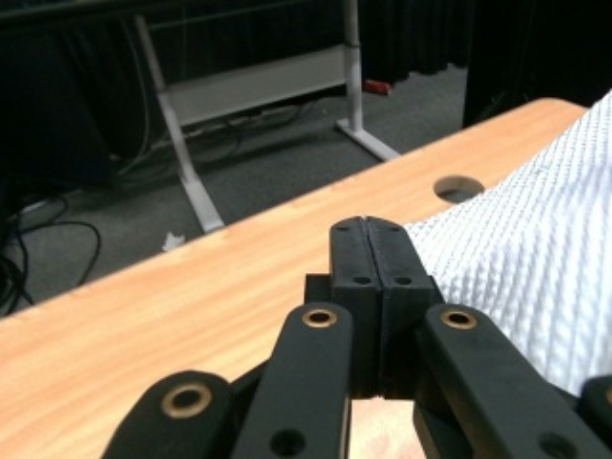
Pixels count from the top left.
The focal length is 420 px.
### the depth at the surface at column 540, row 33? Tell me briefly.
I'd estimate 118 centimetres.

### Estimate, in the real 3D scene, the distance from the surface at column 14, row 247 to the surface at column 21, row 320. Tell me briefly.
135 centimetres

### Measured from the camera, is the surface at column 69, row 81 farther than the surface at column 393, row 50?
no

### I'm trying to figure out how much farther back the surface at column 21, row 320 is than the surface at column 435, row 303. Any idea? Tell me briefly.
Around 24 centimetres deeper.

### In this picture, how far from the camera is the surface at column 211, row 184? Tell me briefly.
161 centimetres from the camera.

### How far does the camera sit from the surface at column 14, row 247? Tell me briefly.
The camera is 143 centimetres from the surface at column 14, row 247.

### What distance is there between the surface at column 540, row 33 and the surface at column 69, row 81? Tell me briefly.
They're about 136 centimetres apart.

